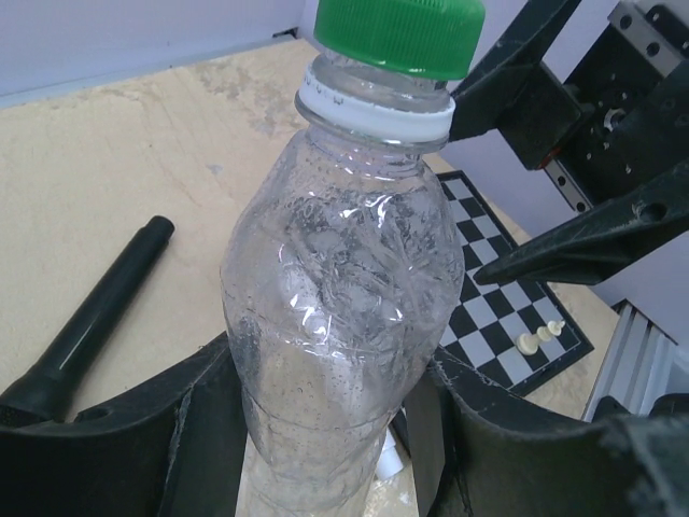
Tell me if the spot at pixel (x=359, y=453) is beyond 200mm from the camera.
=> no
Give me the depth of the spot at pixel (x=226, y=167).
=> 517mm
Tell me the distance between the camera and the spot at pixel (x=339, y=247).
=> 81mm
